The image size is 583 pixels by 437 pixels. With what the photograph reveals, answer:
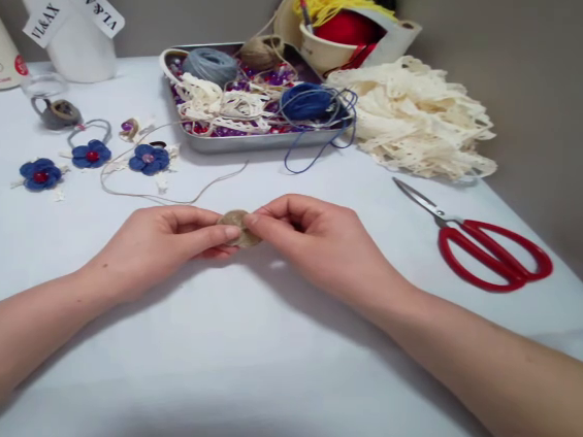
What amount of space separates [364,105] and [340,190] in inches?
6.13

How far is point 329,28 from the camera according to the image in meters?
0.474

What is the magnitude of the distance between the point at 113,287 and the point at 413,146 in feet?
1.225

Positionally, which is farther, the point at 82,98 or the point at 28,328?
the point at 82,98

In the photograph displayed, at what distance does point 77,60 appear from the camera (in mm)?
376

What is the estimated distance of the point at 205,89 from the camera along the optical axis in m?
0.364

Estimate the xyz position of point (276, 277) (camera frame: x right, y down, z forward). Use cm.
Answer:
(-1.5, 7.0, 30.2)

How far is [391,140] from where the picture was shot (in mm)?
418

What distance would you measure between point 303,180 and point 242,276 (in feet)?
0.557

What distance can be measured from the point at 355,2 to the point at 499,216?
0.409m

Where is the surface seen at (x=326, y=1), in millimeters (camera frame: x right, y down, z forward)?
(47, -397, 462)

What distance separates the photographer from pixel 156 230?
0.221 meters

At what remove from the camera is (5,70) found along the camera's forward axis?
331 mm

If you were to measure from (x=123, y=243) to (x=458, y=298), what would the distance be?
0.303 meters

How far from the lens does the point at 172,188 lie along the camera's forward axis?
1.083 feet

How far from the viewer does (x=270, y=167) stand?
38.5 cm

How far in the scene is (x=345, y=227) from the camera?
0.250 meters

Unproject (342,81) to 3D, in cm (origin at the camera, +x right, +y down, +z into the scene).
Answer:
(6.4, -24.1, 45.7)

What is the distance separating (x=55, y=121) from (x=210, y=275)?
0.319 metres
